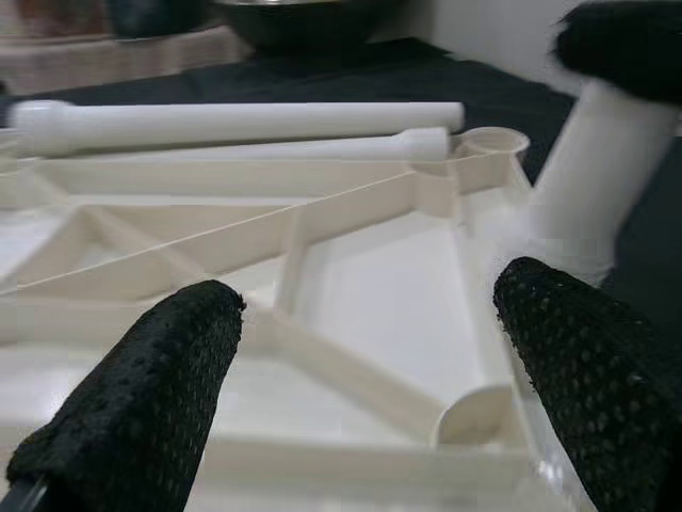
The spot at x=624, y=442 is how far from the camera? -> Approximately 0.061 m.
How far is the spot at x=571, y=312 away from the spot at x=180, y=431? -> 0.068 m
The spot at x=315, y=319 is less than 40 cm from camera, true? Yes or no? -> Yes
